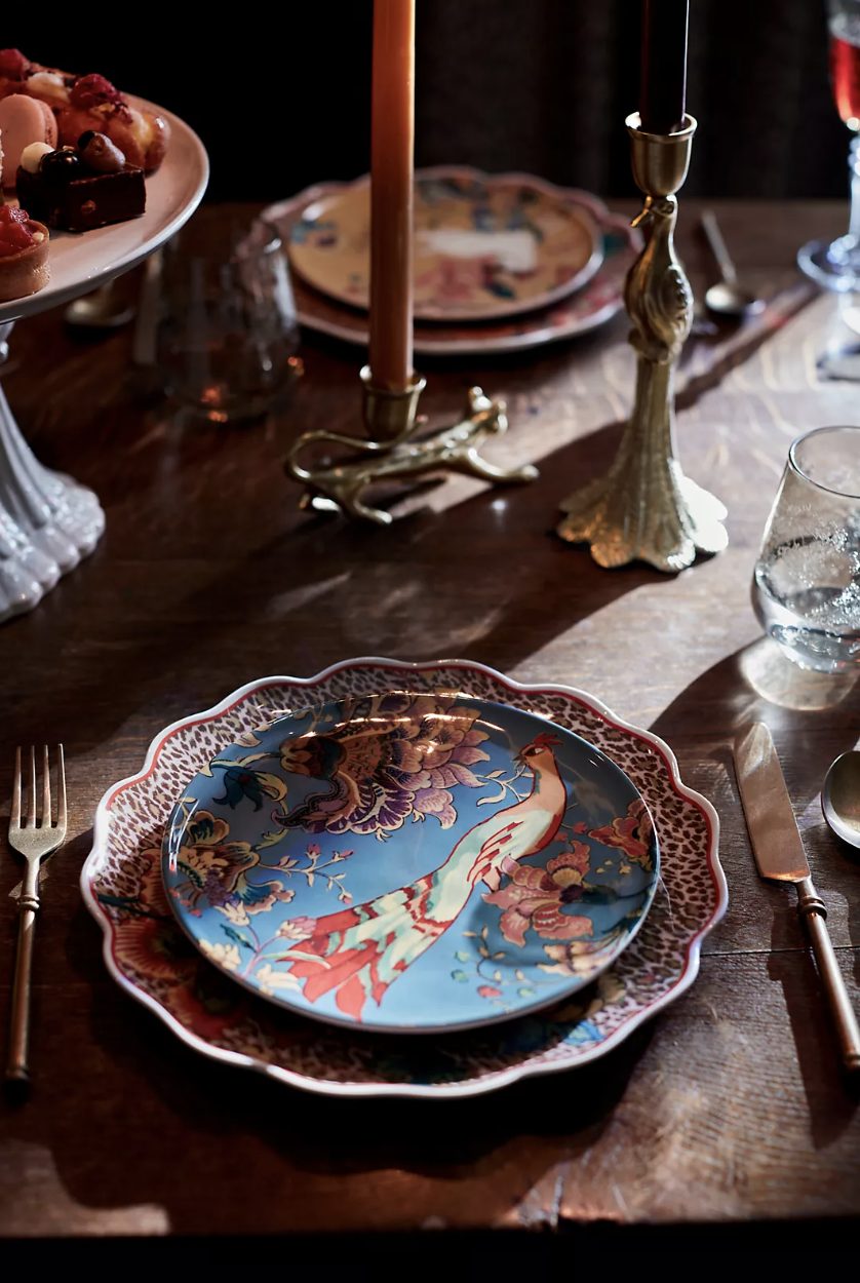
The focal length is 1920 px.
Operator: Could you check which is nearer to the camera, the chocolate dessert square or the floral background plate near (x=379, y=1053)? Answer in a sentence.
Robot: The floral background plate is nearer the lens.
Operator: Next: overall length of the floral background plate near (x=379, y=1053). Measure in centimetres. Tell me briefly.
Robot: Maybe 26.5 centimetres.
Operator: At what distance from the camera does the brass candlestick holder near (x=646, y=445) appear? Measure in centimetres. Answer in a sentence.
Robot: Its depth is about 103.4 centimetres.
